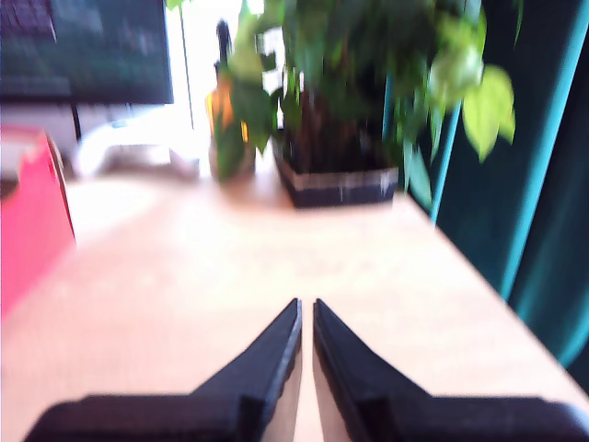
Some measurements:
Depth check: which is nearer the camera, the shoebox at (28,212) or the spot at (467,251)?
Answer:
The closer one is the shoebox at (28,212).
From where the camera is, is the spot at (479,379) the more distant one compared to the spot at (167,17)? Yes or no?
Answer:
no
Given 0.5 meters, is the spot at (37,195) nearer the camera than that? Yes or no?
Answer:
yes
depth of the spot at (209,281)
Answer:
0.354 meters from the camera.
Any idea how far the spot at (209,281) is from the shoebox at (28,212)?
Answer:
approx 0.150 meters
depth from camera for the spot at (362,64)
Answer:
The camera is 0.432 meters from the spot at (362,64).
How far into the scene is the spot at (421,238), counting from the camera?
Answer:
That's 0.423 meters.
